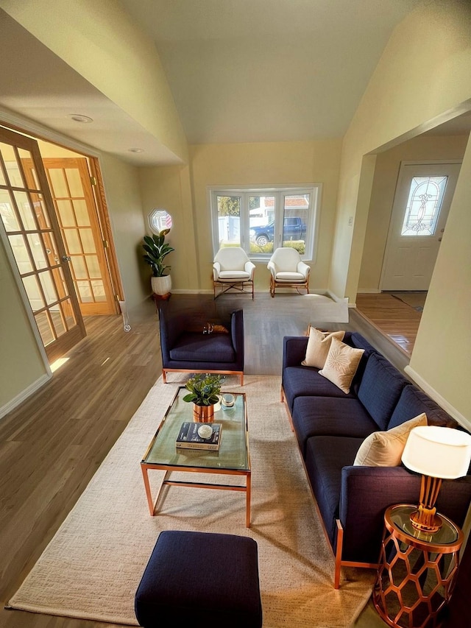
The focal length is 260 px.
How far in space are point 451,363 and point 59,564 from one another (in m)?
2.88

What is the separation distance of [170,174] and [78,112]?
2709 millimetres

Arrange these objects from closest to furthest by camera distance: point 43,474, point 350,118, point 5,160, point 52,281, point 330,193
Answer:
point 43,474 < point 5,160 < point 52,281 < point 350,118 < point 330,193

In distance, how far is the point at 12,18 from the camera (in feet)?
3.94

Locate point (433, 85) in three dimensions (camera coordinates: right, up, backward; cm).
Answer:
(170, 197, -223)

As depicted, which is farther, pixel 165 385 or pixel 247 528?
pixel 165 385

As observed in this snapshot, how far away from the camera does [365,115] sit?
360 centimetres

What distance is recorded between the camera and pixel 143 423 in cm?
204

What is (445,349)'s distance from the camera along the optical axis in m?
2.19

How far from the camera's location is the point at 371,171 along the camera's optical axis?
375cm

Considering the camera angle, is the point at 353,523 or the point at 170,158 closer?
the point at 353,523

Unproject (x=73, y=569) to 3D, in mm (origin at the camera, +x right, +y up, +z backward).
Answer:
(-763, -1206, -1223)

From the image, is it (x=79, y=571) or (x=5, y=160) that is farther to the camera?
(x=5, y=160)

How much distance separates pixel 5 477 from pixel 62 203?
348 cm

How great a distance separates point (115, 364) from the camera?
9.46ft

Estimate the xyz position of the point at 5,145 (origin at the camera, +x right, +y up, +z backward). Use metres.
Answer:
(-2.08, 1.53, -2.35)

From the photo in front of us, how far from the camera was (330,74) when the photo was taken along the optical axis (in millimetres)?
3371

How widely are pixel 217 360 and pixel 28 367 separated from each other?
175cm

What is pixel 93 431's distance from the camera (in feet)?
6.54

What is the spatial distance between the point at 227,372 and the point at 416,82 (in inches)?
130

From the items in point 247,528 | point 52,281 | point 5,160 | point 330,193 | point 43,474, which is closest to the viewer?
point 247,528

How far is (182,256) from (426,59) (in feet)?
13.9

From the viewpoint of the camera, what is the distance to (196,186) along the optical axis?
16.2ft
